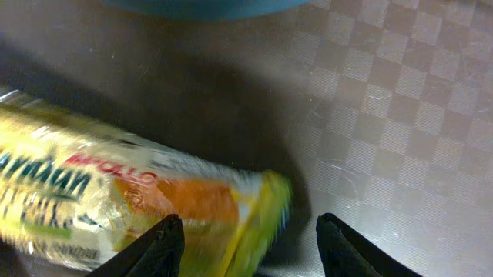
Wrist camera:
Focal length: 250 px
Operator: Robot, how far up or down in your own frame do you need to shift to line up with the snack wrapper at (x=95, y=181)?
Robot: It's 0.7 inches up.
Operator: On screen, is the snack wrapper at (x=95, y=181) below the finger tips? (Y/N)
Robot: N.
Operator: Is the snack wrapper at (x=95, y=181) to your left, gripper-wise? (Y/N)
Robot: Y
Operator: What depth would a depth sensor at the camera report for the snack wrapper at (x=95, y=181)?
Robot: The depth is 3.5 inches.
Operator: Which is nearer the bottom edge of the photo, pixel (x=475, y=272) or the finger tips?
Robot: Pixel (x=475, y=272) is nearer the bottom of the photo than the finger tips.
